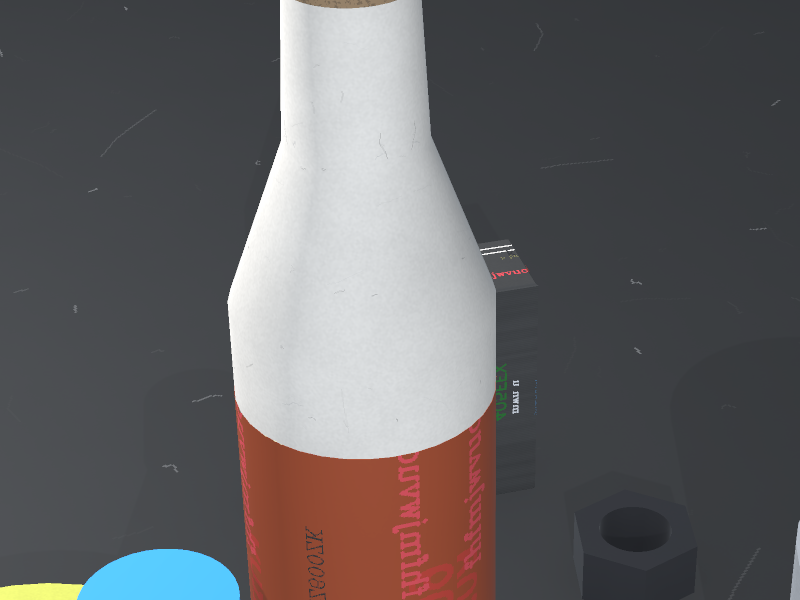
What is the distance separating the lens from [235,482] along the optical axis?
62.0cm

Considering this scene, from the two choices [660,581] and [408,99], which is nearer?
[408,99]

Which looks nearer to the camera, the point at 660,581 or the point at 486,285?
the point at 486,285

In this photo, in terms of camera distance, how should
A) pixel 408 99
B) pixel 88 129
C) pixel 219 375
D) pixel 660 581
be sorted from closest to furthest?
pixel 408 99
pixel 660 581
pixel 219 375
pixel 88 129

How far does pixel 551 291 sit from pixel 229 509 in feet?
0.528

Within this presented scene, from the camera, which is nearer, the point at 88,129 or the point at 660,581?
the point at 660,581

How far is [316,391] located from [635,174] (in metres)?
0.378

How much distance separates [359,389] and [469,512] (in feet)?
0.161

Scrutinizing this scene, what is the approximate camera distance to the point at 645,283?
0.714m

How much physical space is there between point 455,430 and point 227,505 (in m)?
0.184

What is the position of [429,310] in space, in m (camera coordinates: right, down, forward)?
(0.006, 0.002, 0.425)

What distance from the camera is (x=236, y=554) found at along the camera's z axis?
23.22 inches

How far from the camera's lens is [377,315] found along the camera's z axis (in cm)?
42.1

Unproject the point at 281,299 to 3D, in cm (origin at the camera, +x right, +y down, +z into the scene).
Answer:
(-2.5, 0.0, 42.6)

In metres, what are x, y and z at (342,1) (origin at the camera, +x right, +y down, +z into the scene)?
(-0.011, -0.059, 0.395)

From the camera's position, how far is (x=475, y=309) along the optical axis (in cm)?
43.4

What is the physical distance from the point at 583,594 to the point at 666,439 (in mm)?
83

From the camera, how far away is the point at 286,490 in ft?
1.465

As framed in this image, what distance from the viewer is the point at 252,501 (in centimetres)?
46.1

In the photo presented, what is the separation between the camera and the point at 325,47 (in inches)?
15.80

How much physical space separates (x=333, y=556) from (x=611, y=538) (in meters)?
0.152

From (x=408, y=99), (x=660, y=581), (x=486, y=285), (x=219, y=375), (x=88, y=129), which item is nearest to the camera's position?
(x=408, y=99)

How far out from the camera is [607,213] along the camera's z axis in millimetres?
757
